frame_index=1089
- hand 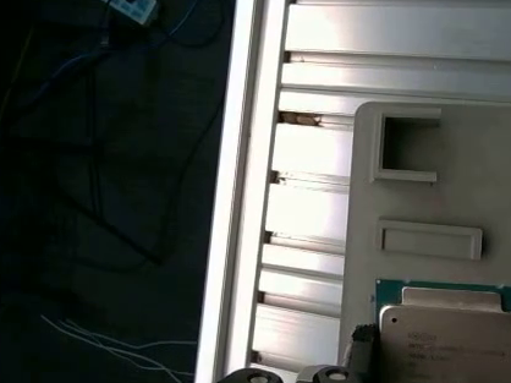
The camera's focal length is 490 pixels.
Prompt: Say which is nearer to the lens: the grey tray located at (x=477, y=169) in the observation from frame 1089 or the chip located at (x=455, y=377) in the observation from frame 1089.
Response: The chip.

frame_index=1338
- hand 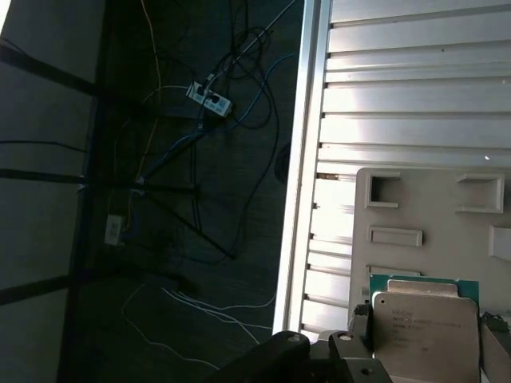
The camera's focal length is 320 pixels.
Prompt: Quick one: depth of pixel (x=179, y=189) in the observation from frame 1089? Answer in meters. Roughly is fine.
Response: Approx. 1.27 meters.

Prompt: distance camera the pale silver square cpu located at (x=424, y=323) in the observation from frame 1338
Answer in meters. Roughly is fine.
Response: Approx. 0.14 meters.

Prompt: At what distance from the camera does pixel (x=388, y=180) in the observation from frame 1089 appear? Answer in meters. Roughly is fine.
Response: Approx. 0.28 meters.

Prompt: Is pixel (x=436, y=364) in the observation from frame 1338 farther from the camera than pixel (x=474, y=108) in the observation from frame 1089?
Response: Nope.

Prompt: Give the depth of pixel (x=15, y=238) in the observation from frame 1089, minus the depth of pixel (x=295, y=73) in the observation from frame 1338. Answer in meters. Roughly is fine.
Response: 0.30 meters.

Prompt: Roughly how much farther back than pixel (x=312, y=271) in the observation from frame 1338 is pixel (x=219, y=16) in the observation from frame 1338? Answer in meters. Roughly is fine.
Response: Approx. 0.93 meters.

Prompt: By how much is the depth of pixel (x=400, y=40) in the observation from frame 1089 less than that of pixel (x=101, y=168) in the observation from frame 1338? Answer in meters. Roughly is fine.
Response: 1.18 meters.

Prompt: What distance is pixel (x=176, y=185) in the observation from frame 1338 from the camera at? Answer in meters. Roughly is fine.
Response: Approx. 1.32 meters.

